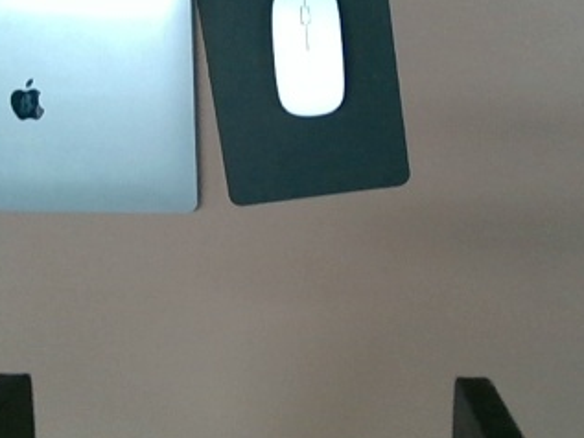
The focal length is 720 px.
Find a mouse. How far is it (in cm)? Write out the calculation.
Pixel: (308, 48)
Edges: (274, 52), (344, 47)
Size in pixels = √((344 - 274)² + (52 - 47)²) = 70 px
True size ≈ 5.9 cm
Depth = focal length × true size / size in pixels = 720 × 5.9 / 70 = 60.7 cm
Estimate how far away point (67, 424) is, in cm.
69.6
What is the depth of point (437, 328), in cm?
66.5
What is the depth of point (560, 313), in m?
0.657
